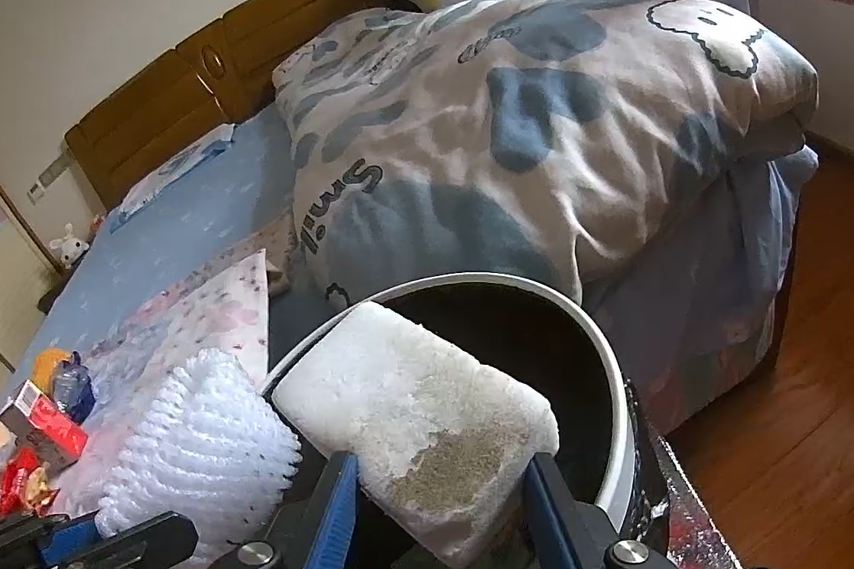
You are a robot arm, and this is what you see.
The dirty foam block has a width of 0.045 meters.
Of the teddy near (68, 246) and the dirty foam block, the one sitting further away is the teddy.
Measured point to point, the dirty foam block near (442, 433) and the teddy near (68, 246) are 2.606 meters apart.
